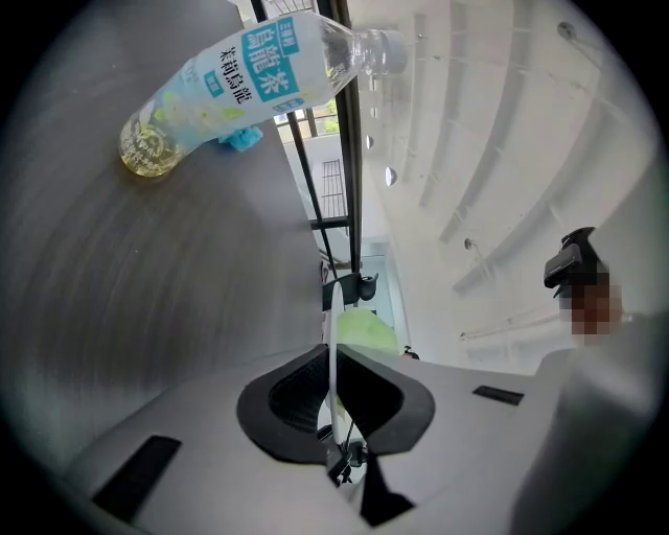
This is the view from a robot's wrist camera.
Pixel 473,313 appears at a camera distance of 2.48 m.
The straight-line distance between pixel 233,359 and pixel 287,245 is 0.32 m.
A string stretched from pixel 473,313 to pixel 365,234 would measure 3.45 m.
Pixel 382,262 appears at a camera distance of 4.78 m.
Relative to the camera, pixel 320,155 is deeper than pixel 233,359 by 4.81 m.
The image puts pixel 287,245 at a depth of 0.43 m.
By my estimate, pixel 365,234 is 4.68 m from the camera.
